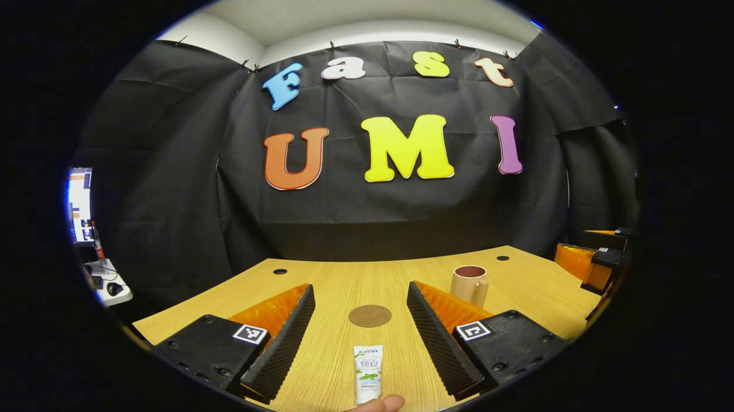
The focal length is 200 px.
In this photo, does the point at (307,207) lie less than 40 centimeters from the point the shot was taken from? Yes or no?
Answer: no
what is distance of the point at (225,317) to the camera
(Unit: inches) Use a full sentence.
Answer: Looking through the camera, the point at (225,317) is about 10.4 inches away.
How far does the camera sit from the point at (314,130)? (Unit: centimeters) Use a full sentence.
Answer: The camera is separated from the point at (314,130) by 71.0 centimeters.
